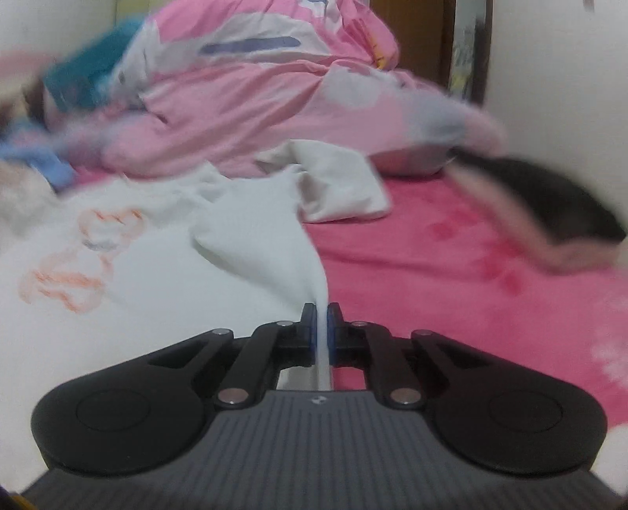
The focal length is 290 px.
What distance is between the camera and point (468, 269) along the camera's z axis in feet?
0.856

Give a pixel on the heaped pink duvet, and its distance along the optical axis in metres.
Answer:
(274, 90), 0.431 metres

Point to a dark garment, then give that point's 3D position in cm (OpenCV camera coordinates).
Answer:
(549, 195), at (28.2, -6.5, 27.1)

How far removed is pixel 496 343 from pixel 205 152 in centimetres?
44.0

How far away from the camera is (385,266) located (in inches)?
10.47

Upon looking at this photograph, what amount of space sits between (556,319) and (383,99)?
435mm

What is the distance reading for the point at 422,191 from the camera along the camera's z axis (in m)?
0.431

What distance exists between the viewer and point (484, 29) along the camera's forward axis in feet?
3.884

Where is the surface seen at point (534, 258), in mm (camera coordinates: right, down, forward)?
(247, 11, 267)

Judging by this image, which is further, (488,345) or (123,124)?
(123,124)

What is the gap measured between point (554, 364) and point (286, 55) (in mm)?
650

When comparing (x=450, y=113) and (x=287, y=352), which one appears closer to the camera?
(x=287, y=352)

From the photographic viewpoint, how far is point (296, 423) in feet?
0.168

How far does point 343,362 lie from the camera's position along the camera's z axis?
0.090 meters

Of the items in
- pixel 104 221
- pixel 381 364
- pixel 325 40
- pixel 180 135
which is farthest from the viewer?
pixel 325 40

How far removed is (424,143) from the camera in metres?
0.438

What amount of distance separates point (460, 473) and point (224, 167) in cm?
43.6

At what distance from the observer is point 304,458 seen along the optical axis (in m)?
0.042

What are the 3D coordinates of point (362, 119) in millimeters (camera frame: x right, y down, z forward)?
(71, -206, 431)
